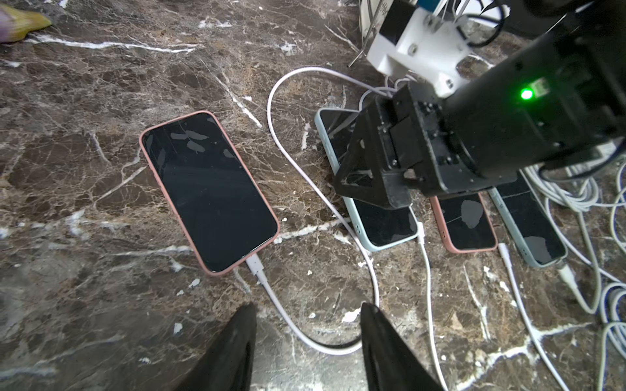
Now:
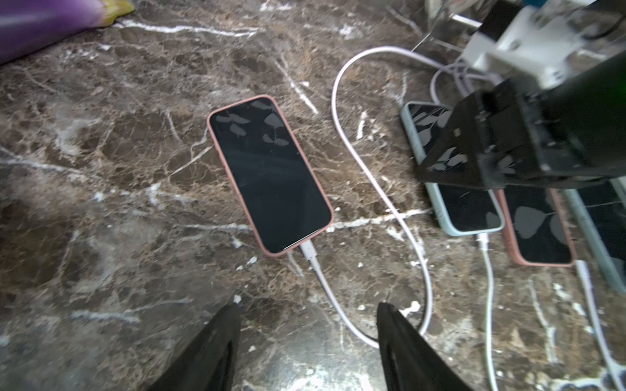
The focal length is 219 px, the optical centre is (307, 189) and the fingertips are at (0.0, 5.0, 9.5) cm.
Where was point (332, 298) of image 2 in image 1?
[281, 310]
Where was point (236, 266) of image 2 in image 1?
[177, 291]
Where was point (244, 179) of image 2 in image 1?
[182, 198]
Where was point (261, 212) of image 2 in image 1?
[203, 230]
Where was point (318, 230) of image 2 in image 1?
[265, 242]
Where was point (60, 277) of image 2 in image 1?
out of view
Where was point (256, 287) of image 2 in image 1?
[199, 311]
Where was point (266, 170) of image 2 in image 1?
[208, 187]
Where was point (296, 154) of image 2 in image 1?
[239, 168]
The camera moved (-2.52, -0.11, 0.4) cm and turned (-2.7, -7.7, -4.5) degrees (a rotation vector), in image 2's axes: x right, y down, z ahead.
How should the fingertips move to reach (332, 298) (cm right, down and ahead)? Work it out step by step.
Match in image 1: (281, 310)
Lens distortion: small
Without the rotation = (281, 310) rotated by (2.7, 7.7, 4.5) degrees = (302, 295)
Disparity in x = 302 - 332 = -30 px
Pixels from centre = 302 - 307 = -5 px
Depth = (focal length * move right - pixels from centre * move ahead) / disparity = (219 * (-2.52) - (-5) * 0.4) / (-30) = (-551.88 - (-2)) / (-30) = -549.88 / (-30) = 18.3 cm
Right of the camera ~ 2.1 cm
Down from the camera ~ 8.5 cm
From the fingertips = (right, down, depth) - fingertips = (2.1, 8.5, 18.3) - (0.0, 5.0, 9.5) = (2.1, 3.5, 8.8) cm
If I closed now, would that point be between the fingertips? no
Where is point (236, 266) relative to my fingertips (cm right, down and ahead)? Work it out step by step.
Match in image 1: (177, 291)
Lens distortion: small
Without the rotation = (177, 291) rotated by (2.7, 7.7, 4.5) degrees = (210, 264)
Disparity in x = 210 - 236 = -26 px
Pixels from centre = 210 - 307 = -97 px
Depth = (focal length * move right - pixels from centre * move ahead) / disparity = (219 * (-2.52) - (-97) * 0.4) / (-26) = (-551.88 - (-38.8)) / (-26) = -513.08 / (-26) = 19.7 cm
Right of the camera ~ -6.3 cm
Down from the camera ~ 6.4 cm
From the fingertips = (right, down, depth) - fingertips = (-6.3, 6.4, 19.7) - (0.0, 5.0, 9.5) = (-6.3, 1.4, 10.2) cm
If I closed now, would that point be between the fingertips? no
